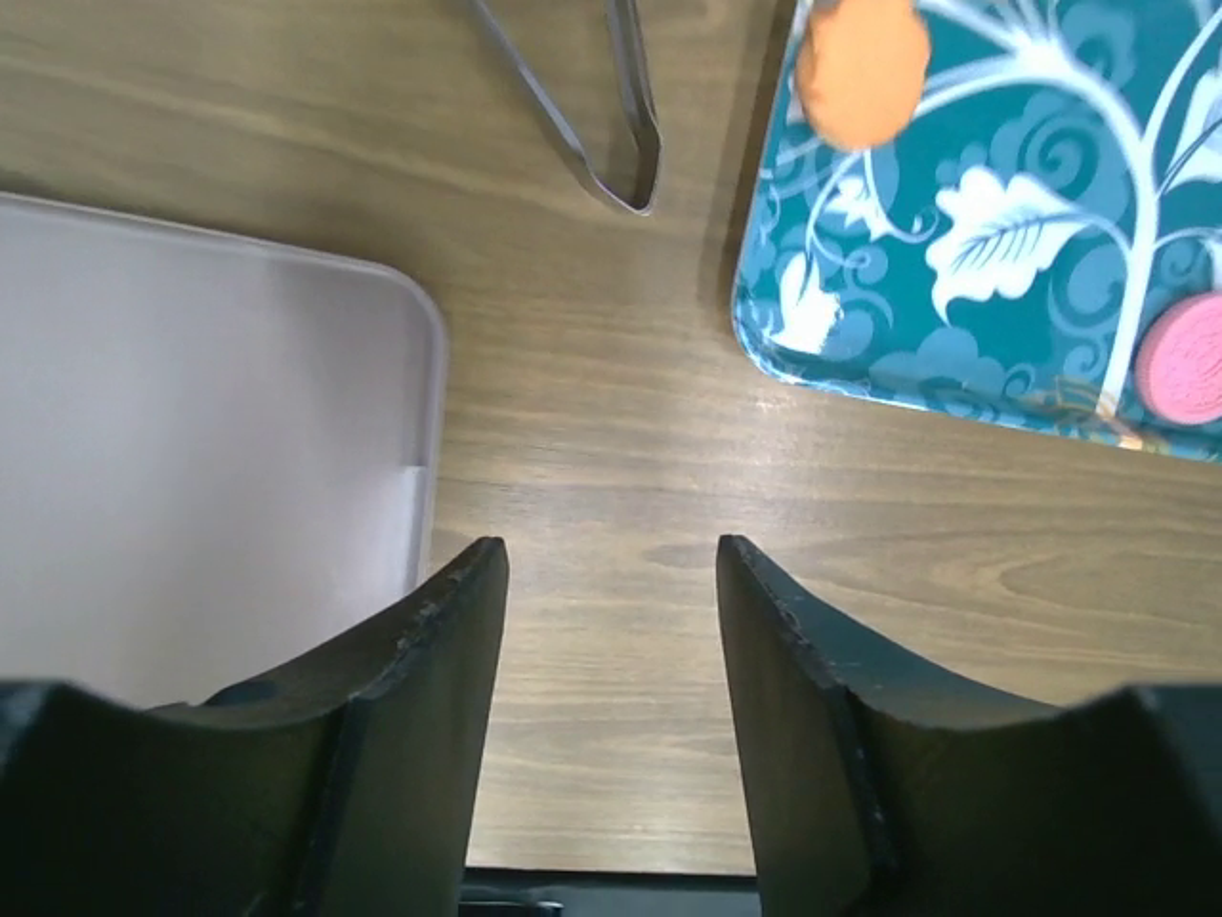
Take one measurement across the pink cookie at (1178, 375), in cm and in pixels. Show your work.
Actual size ≈ 4.0 cm
Endpoints: (1178, 304), (1178, 423)
Apparent size = 423 - 304 = 119 px
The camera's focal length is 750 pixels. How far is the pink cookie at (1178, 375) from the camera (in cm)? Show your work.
Distance from the camera = focal length · actual size / apparent size = 750 · 4.0 / 119 = 25.2 cm
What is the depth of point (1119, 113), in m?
0.225
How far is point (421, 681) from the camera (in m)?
0.084
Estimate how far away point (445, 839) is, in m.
0.097
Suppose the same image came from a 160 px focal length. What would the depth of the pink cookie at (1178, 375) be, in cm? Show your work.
Distance from the camera = focal length · actual size / apparent size = 160 · 4.0 / 119 = 5.4 cm
